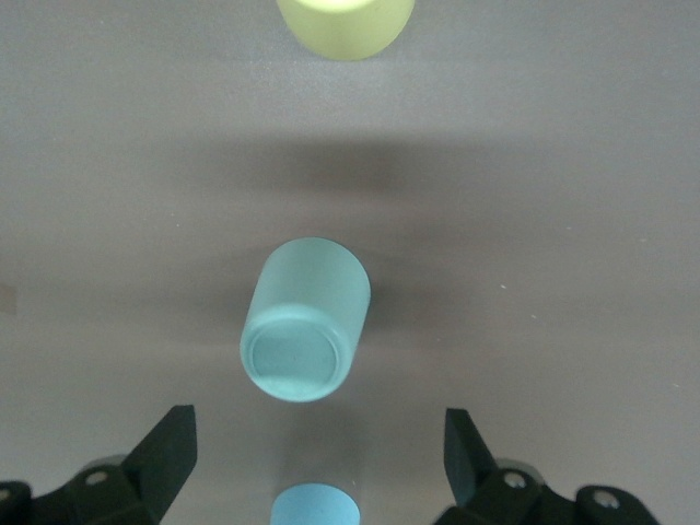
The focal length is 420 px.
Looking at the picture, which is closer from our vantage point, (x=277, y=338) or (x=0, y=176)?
(x=277, y=338)

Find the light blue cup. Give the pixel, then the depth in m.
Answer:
[314,505], 0.332 m

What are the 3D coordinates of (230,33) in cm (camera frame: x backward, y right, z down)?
(-23.4, -6.8, -12.9)

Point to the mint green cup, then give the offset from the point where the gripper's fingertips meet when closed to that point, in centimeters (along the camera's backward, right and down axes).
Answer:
(303, 335), offset (-4.0, -1.3, -2.6)

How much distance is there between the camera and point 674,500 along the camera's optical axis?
1.127 ft

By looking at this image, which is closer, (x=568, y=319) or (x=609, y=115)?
(x=609, y=115)

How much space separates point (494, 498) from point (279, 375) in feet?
0.442

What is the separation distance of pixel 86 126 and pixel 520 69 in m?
0.257

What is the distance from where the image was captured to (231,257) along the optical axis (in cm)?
28.1

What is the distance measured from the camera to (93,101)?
24.8cm

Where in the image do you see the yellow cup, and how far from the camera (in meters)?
(345,25), 0.176 meters

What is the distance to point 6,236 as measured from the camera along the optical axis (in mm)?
279

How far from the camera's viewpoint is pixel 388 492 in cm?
34.9

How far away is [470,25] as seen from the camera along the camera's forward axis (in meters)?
0.230

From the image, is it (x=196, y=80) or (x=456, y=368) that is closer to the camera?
(x=196, y=80)

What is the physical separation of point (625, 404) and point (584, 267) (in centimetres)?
12.0

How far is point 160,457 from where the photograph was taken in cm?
12.2

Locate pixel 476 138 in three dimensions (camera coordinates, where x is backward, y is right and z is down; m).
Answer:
(-0.251, 0.073, -0.075)

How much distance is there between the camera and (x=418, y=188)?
0.859ft

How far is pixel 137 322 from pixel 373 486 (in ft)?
0.743
